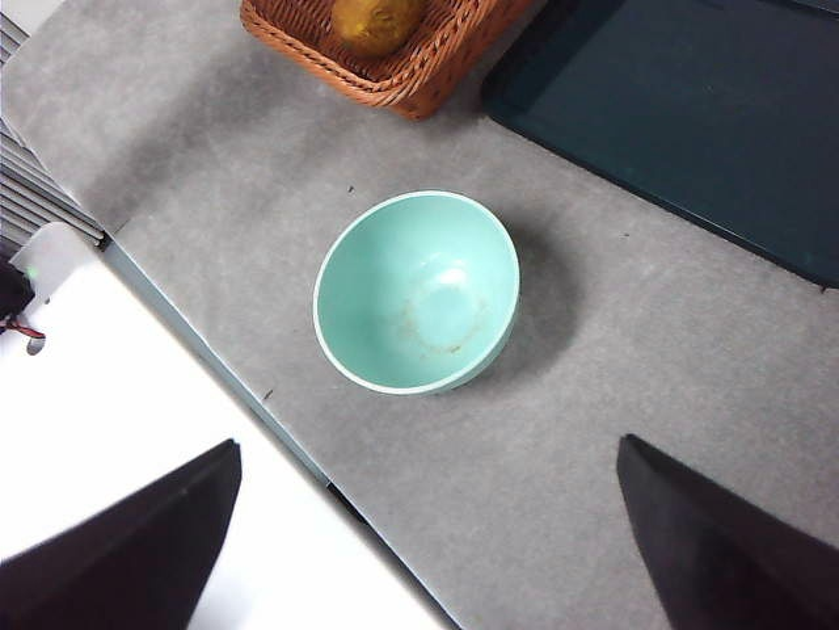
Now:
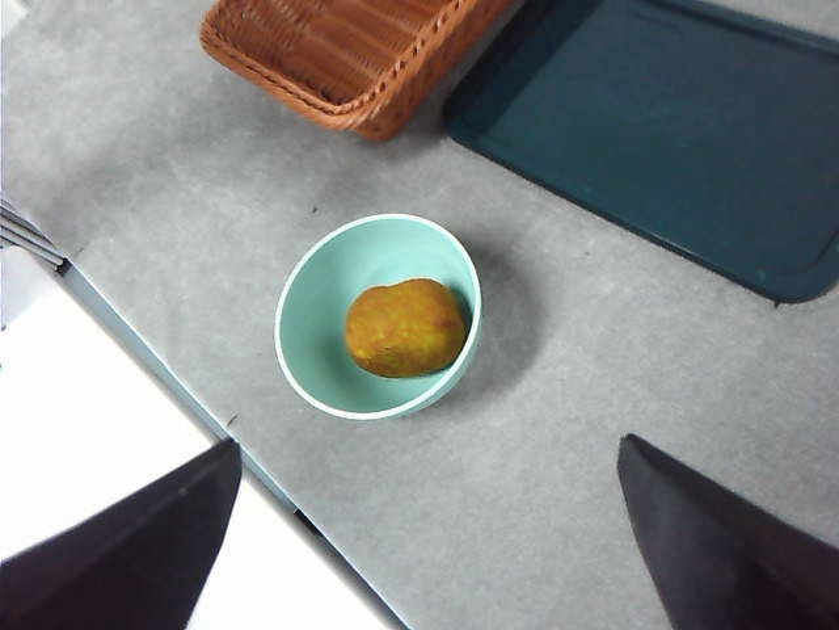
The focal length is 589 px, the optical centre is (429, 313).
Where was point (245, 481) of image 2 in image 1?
[280, 455]
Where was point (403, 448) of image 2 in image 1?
[436, 426]
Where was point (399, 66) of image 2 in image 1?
[439, 42]
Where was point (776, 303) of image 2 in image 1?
[823, 288]
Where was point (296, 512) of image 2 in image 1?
[329, 486]
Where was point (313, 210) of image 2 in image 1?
[350, 189]
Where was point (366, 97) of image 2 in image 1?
[405, 74]
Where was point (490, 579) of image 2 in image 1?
[522, 557]
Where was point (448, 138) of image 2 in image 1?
[487, 117]
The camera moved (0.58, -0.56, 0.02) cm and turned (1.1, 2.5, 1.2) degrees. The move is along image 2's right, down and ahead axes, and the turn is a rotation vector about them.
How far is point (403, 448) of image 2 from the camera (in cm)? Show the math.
Same point in image 1: (436, 426)
Lens distortion: small
Corrected for the turn = (436, 426) rotated by (-1.1, -2.5, -1.2) degrees = (413, 438)
Shift in x = 413 − 403 = 10 px
Pixels from centre = 413 − 429 = -16 px
Depth = (focal length × move right − pixels from centre × move ahead) / shift = (589 × 0.58 − (-16) × 0.02) / 10 = (341.62 − (-0.32)) / 10 = 341.94 / 10 = 34.2 cm
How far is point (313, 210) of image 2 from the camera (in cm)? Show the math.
Same point in image 1: (350, 189)
Lens distortion: small
Corrected for the turn = (350, 189) rotated by (-1.1, -2.5, -1.2) degrees = (322, 202)
Shift in x = 322 − 313 = 9 px, too small to triangulate
Depth ≈ 43.3 cm
